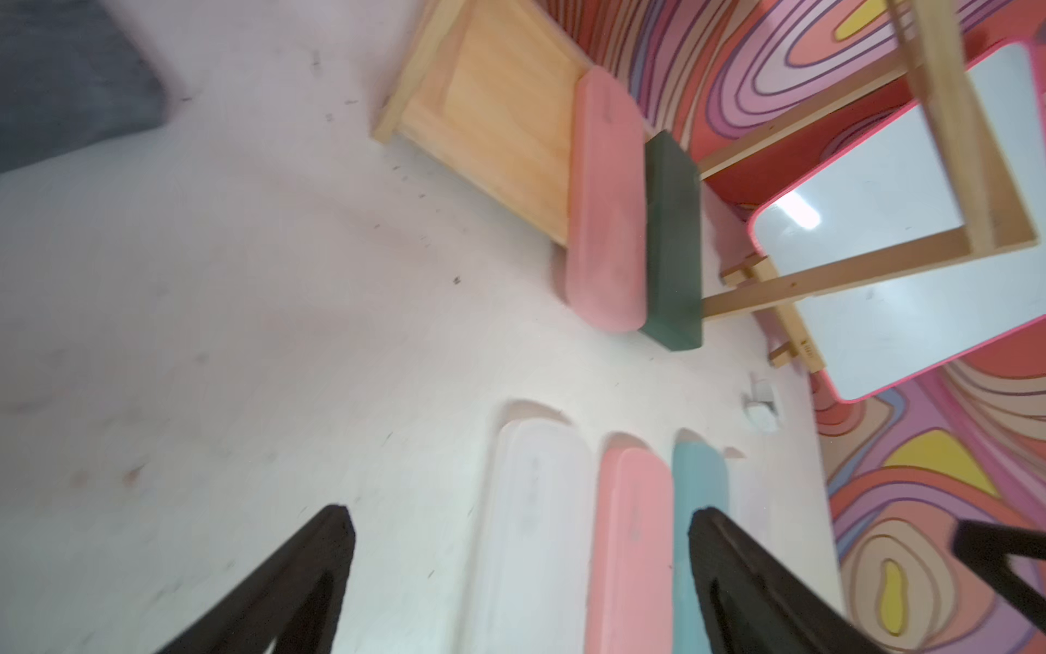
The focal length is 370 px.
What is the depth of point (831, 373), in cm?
53.7
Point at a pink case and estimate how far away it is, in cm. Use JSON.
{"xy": [608, 182], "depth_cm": 28.7}
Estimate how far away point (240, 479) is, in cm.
14.7
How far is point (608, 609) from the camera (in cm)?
24.2
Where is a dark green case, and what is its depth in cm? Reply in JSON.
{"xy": [673, 178], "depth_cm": 34.6}
